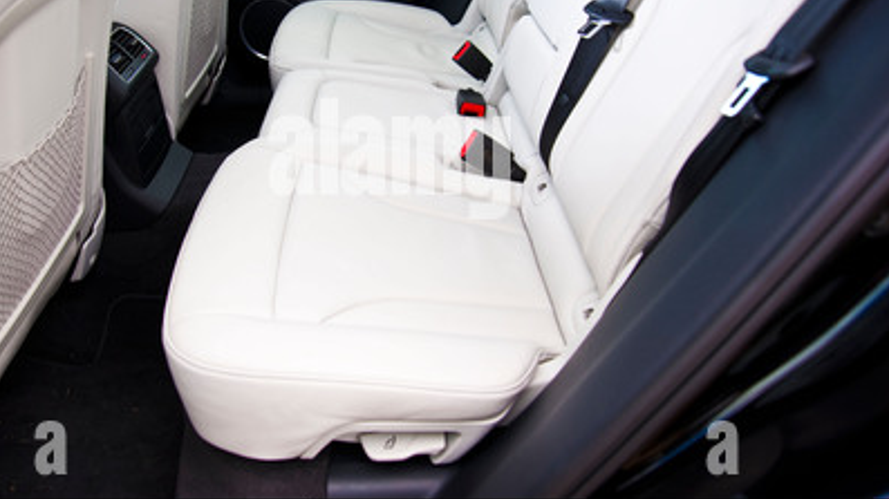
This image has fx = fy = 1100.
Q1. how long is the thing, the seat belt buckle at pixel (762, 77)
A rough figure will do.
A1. 0.1 metres

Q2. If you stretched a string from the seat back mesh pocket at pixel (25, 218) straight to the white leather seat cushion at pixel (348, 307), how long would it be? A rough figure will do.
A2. 0.4 metres

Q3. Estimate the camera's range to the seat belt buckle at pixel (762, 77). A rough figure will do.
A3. 1.0 metres

